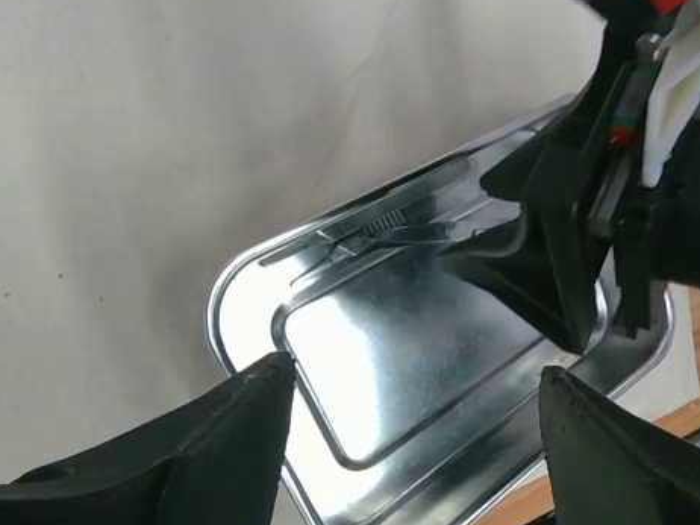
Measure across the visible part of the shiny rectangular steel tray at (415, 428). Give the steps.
Actual span ~ 15.9 cm
Edge pixels: (373, 191), (520, 479)
Apparent span = sqrt((520 - 373)**2 + (479 - 191)**2) = 323 px
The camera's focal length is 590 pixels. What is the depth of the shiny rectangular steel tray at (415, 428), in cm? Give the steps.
Depth = focal length * actual span / apparent span = 590 * 15.9 / 323 = 29.0 cm
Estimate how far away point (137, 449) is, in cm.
8.6
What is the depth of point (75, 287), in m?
0.231
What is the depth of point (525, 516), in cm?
35.3
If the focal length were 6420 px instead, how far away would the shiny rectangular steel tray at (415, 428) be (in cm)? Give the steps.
Depth = focal length * actual span / apparent span = 6420 * 15.9 / 323 = 316.0 cm
